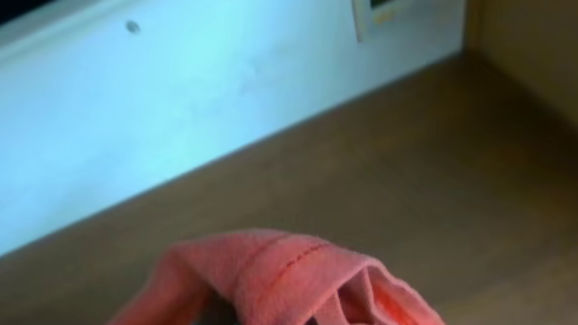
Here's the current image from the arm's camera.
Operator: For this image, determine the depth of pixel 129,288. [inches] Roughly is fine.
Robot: 29 inches or so.
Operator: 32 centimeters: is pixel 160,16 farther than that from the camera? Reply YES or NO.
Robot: YES
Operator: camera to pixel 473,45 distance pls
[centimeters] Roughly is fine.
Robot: 87 centimeters or so.
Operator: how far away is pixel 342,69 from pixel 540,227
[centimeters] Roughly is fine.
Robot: Somewhere around 40 centimeters.
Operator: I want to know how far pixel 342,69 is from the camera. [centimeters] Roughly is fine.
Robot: 81 centimeters or so.
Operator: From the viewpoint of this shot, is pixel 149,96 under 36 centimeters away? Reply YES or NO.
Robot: NO
